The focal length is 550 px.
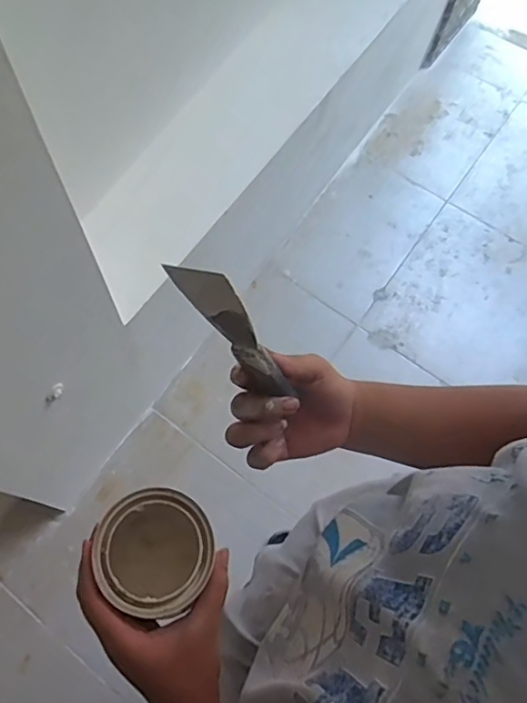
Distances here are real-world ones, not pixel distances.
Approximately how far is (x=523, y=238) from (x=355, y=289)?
1.943 ft

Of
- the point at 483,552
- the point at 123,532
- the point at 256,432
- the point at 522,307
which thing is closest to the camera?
the point at 483,552

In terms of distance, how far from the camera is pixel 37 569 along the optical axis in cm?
144.6

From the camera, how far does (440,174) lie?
1989 millimetres

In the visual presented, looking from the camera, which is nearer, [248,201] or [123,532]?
[123,532]

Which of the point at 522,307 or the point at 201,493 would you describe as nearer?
the point at 201,493

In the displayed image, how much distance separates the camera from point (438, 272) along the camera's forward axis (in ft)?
5.999

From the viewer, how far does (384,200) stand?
193.2 cm

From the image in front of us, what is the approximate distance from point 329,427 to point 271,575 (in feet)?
0.469

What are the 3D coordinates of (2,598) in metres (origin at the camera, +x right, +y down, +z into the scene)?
(-0.682, 0.641, 1.423)

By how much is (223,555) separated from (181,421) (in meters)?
1.218

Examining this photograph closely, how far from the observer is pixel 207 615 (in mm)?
451

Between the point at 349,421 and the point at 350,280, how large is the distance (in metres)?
1.361

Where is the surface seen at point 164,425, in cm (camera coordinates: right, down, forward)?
(-28.8, 21.0, 158.1)

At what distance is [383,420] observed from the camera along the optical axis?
19.99 inches

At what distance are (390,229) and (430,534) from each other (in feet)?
5.503

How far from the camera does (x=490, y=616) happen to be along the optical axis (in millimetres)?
244

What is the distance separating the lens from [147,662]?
43.7 cm

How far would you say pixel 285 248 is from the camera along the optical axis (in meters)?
1.830

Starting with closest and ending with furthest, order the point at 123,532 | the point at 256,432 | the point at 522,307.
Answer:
the point at 256,432 < the point at 123,532 < the point at 522,307

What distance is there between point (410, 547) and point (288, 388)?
169 millimetres

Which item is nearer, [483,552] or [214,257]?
[483,552]

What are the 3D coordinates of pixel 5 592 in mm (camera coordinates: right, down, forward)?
(-678, 627, 1430)
